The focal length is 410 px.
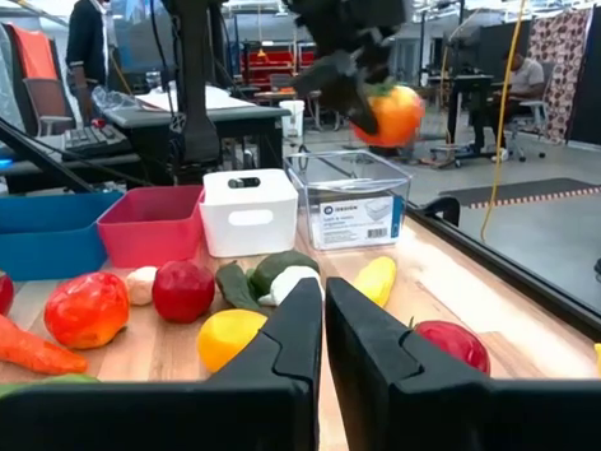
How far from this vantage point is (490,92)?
4.288m

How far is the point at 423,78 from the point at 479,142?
0.956 m

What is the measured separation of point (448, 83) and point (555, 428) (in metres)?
4.801

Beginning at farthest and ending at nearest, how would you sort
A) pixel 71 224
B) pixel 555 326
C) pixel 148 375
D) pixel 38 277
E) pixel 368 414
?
pixel 71 224 → pixel 38 277 → pixel 555 326 → pixel 148 375 → pixel 368 414

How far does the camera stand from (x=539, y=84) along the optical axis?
4.704 m

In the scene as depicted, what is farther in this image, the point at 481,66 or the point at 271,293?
the point at 481,66

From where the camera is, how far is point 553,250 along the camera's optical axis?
8.526ft

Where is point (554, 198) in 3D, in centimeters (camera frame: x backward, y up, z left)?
(-359.8, 23.2, -214.9)

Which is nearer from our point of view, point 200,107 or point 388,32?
point 388,32

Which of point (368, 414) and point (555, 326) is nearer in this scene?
point (368, 414)

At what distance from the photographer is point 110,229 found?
53.1cm

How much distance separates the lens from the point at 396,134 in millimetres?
455

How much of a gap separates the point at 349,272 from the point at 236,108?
0.799 metres

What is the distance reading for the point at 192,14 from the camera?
2.034 ft

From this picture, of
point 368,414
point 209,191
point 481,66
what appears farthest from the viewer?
point 481,66

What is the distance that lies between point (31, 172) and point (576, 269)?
8.550 feet

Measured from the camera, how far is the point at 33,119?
11.427 ft

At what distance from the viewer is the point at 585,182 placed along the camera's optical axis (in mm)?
3957

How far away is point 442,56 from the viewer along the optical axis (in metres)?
4.294

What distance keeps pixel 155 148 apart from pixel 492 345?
0.900 meters

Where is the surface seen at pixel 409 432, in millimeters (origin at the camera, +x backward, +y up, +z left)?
(-53, -26, -14)

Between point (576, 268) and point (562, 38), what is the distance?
11.797 feet

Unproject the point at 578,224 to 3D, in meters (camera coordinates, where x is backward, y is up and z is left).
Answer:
(-3.016, 0.004, -1.971)
